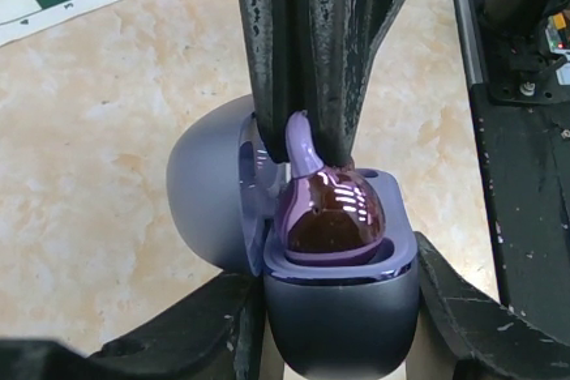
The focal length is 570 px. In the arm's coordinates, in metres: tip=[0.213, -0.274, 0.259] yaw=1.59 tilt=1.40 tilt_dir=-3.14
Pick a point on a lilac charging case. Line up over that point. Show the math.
Lilac charging case: pixel (343, 308)
Where the gripper would land: (343, 245)
Gap right in the image ≈ -0.007 m
Gap up in the image ≈ -0.033 m
Image right, in the arm's axes = (cos(yaw), sin(yaw)) = (cos(1.59), sin(1.59)) = (-0.019, 1.000)
Image up, in the arm's axes = (-sin(yaw), cos(yaw)) = (-1.000, -0.019)
Move = gap right · image right + gap up · image up = -0.007 · (-0.019, 1.000) + (-0.033) · (-1.000, -0.019) = (0.033, -0.006) m
New position = tip + move = (0.213, -0.274) + (0.033, -0.006) = (0.246, -0.280) m
Distance to move = √(0.033² + (-0.006)²) = 0.034 m
Lined up before moving (within 0.02 m)? 0.034 ≥ 0.02, so no
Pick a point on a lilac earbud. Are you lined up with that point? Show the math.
Lilac earbud: pixel (328, 221)
Where the gripper would land: (343, 245)
Gap right in the image ≈ -0.009 m
Gap up in the image ≈ -0.019 m (measured parallel to the ground, though from here the point appears above the landing spot)
Image right, in the arm's axes = (cos(yaw), sin(yaw)) = (cos(1.59), sin(1.59)) = (-0.019, 1.000)
Image up, in the arm's axes = (-sin(yaw), cos(yaw)) = (-1.000, -0.019)
Move = gap right · image right + gap up · image up = -0.009 · (-0.019, 1.000) + (-0.019) · (-1.000, -0.019) = (0.019, -0.009) m
New position = tip + move = (0.213, -0.274) + (0.019, -0.009) = (0.232, -0.283) m
Distance to move = √(0.019² + (-0.009)²) = 0.021 m
Lined up (within 0.02 m)? 0.021 ≥ 0.02, so no
